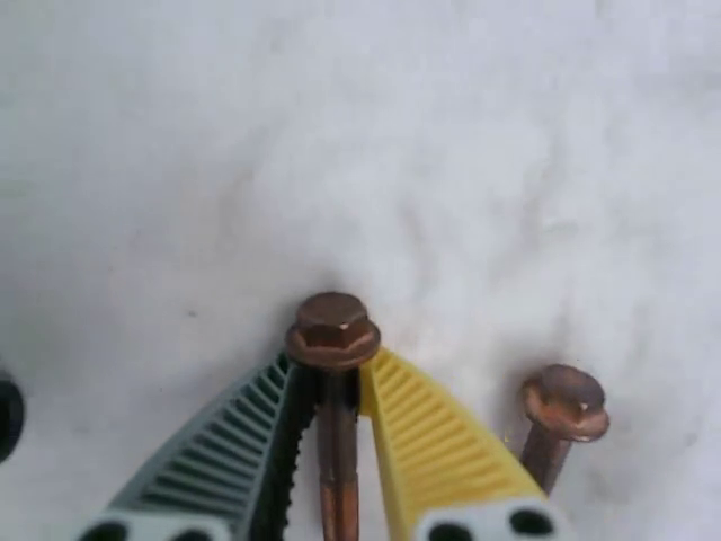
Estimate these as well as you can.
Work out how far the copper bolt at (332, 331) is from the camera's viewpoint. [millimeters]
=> It's about 110 mm away.
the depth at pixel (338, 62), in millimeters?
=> About 109 mm from the camera.
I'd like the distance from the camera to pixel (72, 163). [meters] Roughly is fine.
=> The camera is 0.11 m from pixel (72, 163).
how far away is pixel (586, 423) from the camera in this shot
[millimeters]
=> Somewhere near 124 mm.
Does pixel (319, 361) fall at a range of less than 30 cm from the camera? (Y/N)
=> Y.
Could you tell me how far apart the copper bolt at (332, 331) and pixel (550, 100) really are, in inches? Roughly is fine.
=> About 3 in.
